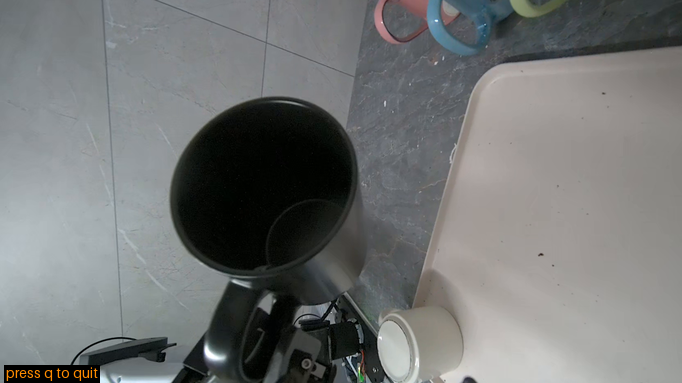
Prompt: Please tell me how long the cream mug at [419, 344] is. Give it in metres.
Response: 0.110 m

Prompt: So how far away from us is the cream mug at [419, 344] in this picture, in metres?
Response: 0.319 m

